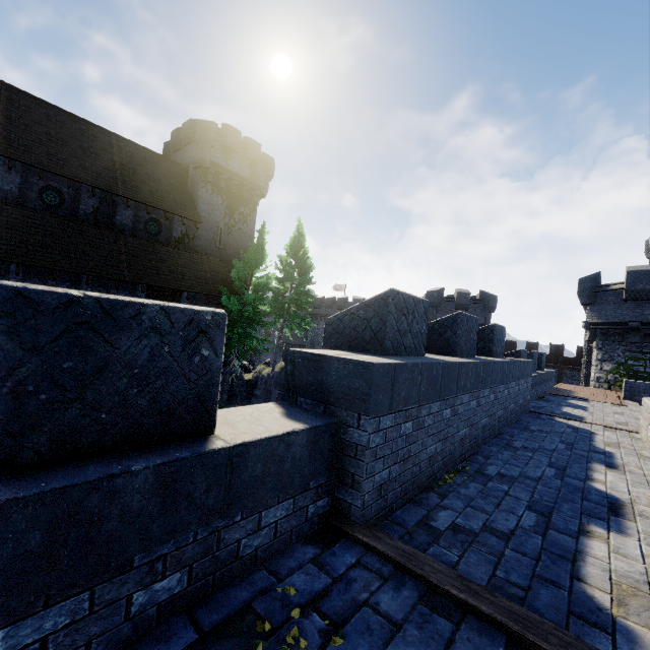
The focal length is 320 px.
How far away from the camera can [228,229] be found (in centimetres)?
2947

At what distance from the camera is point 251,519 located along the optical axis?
257cm

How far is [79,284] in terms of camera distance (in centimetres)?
1898

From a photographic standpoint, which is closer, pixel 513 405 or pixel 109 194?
pixel 513 405

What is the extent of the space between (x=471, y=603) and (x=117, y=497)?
254 centimetres

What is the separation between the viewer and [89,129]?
76.8 ft

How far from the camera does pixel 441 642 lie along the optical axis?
2.12 metres

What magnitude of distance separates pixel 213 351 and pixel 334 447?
5.34 ft

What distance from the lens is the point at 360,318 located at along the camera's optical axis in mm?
4977

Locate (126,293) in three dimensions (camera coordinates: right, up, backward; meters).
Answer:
(-12.74, 2.05, -20.86)

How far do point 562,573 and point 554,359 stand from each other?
35.2m

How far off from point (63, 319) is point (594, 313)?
95.1 feet

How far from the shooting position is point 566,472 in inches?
215

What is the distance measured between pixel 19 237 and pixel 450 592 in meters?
23.5

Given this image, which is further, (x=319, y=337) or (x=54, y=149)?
(x=319, y=337)

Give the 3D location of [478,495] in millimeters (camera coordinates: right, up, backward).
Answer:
(2031, -2245, -4289)

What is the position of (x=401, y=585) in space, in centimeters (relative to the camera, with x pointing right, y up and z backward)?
(61, -207, -258)

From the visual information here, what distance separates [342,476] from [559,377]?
3494 centimetres

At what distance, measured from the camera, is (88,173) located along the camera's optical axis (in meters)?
21.5

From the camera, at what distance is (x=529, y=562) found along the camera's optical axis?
304 centimetres

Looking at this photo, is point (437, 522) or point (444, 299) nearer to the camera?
point (437, 522)

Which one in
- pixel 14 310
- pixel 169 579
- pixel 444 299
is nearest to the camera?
pixel 14 310

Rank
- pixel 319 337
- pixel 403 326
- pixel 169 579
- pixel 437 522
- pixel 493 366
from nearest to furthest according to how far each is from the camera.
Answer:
pixel 169 579 < pixel 437 522 < pixel 403 326 < pixel 493 366 < pixel 319 337
